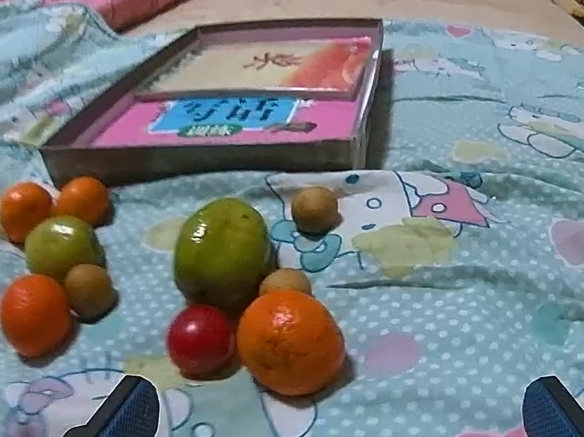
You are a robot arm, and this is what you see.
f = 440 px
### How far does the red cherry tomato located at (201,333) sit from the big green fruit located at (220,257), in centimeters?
3.3 centimeters.

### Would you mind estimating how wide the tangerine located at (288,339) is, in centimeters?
3.7 centimeters.

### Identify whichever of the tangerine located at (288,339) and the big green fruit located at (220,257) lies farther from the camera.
The big green fruit.

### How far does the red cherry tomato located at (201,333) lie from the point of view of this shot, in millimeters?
166 millimeters.

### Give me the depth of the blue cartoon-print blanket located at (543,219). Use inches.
8.4 inches.

